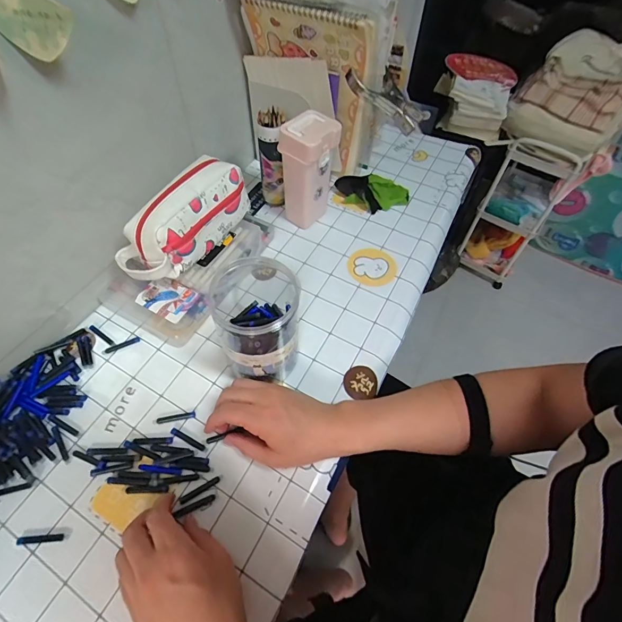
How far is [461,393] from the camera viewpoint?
1.440 ft

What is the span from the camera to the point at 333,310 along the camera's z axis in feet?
1.882

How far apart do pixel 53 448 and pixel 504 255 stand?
5.563 ft

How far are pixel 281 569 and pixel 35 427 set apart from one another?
0.334m

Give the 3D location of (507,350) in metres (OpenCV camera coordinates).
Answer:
(0.778, 0.153, 1.536)

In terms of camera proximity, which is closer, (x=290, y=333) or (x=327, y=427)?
(x=327, y=427)

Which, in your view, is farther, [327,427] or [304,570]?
[304,570]

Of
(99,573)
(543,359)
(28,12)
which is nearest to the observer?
(28,12)

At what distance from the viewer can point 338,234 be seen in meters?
0.663

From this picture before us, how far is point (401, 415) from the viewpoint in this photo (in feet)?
1.391

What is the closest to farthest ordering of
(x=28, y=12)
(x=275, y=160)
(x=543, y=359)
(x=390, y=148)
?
(x=28, y=12)
(x=275, y=160)
(x=390, y=148)
(x=543, y=359)

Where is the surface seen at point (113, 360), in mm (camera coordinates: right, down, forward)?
(-273, 68, 507)

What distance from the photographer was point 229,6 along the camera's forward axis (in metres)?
0.524

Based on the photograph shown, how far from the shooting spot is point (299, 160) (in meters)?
0.543

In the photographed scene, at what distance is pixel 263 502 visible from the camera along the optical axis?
1.402 ft

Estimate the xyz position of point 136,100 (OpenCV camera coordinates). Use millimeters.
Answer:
(-230, -278, 465)

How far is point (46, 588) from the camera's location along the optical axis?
14.73 inches

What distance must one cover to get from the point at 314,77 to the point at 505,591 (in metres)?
0.655

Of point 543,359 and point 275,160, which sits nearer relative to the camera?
point 275,160

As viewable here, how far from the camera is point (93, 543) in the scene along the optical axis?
15.60 inches

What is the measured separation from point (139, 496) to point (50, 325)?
0.271m

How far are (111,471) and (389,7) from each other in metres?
0.730

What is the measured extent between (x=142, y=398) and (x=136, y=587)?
0.211m
